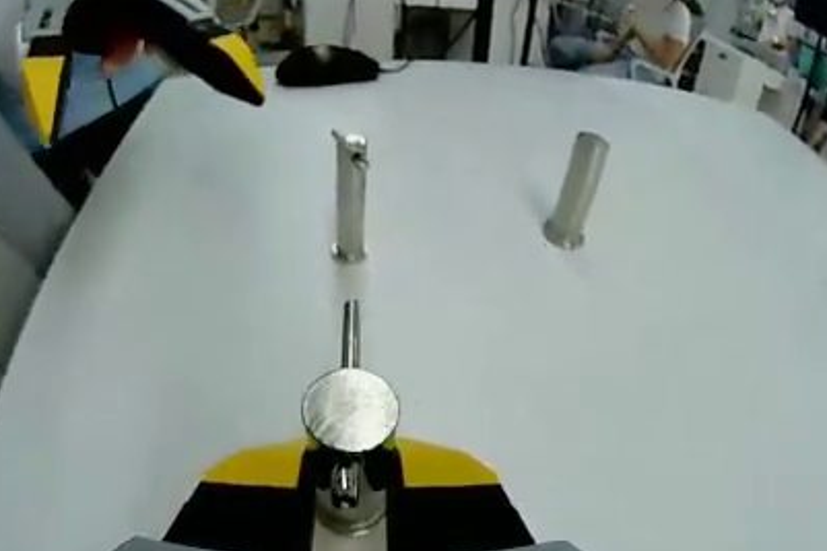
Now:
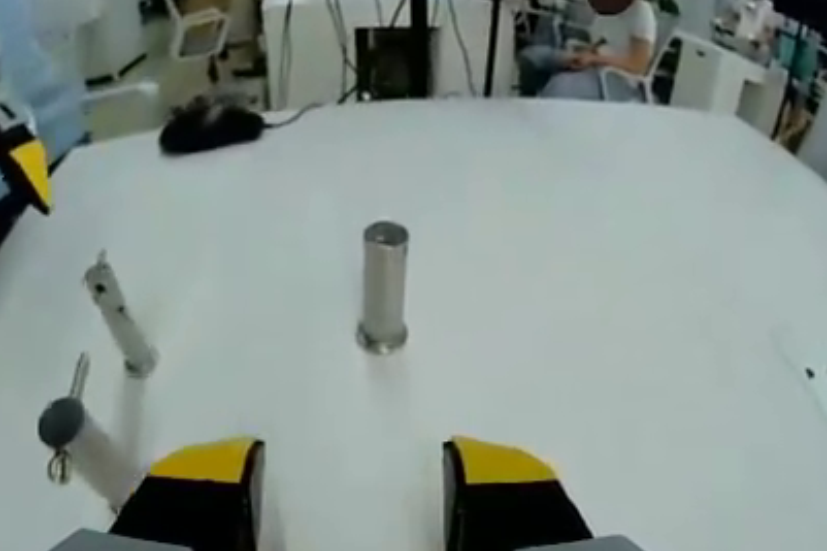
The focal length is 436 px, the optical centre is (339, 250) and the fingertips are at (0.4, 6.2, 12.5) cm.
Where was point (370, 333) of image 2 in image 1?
[558, 227]
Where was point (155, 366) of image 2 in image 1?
[363, 254]
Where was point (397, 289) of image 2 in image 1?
[590, 189]
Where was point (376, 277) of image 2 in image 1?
[577, 175]
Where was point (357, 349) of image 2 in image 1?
[545, 243]
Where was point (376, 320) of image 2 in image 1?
[566, 216]
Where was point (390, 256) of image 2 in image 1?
[594, 155]
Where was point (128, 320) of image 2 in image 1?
[359, 198]
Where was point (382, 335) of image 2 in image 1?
[569, 230]
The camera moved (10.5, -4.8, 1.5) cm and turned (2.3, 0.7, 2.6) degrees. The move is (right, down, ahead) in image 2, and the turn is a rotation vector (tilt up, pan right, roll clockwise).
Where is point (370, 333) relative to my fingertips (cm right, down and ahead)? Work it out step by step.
In image 1: (558, 227)
Lens distortion: too large to triangulate
Depth ≈ 21.3 cm
Right of the camera = (x - centre x) · depth / focal length = (370 - 339) · 21.3 / 436 = 1.5 cm
Down from the camera = (y - centre y) · depth / focal length = (333 - 250) · 21.3 / 436 = 4.1 cm
From the fingertips = (right, down, depth) - fingertips = (1.5, 4.1, 21.3) - (0.4, 6.2, 12.5) = (1.1, -2.1, 8.8) cm
Between the fingers? no
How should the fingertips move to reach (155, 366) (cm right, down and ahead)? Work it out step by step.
In image 1: (363, 254)
Lens distortion: too large to triangulate
Depth ≈ 20.8 cm
Right of the camera ≈ -9.6 cm
Down from the camera ≈ 6.1 cm
From the fingertips = (right, down, depth) - fingertips = (-9.6, 6.1, 20.8) - (0.4, 6.2, 12.5) = (-10.0, -0.1, 8.3) cm
Between the fingers? no
